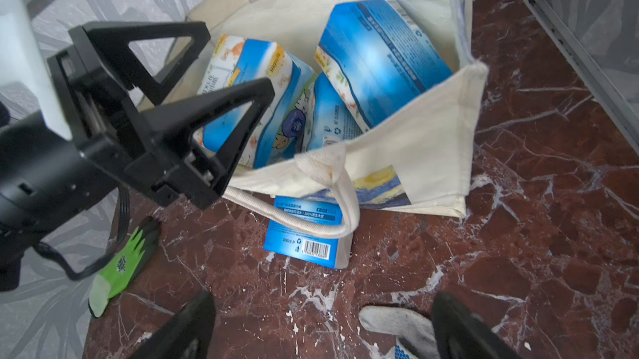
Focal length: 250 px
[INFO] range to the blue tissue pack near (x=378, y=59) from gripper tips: 19.5 centimeters
